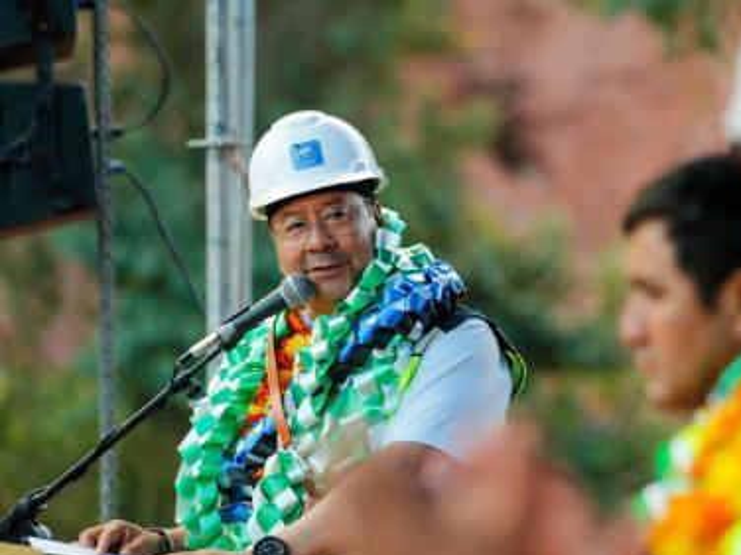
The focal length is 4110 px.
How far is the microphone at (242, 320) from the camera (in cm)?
794.7
